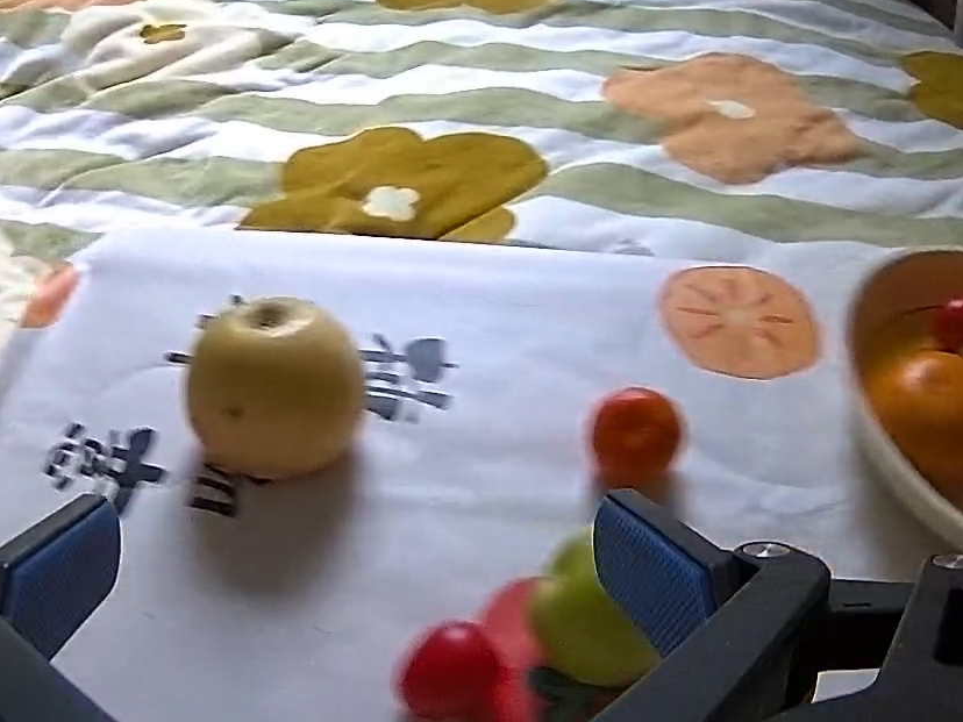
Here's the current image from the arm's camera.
If the small tangerine seen at (635, 433) were moved to the other side of the small red fruit seen at (451, 666), which way would it travel in the picture, left or right?

left

Would denying that the small tangerine seen at (635, 433) is to the right of the small red fruit seen at (451, 666) be a mistake?

yes

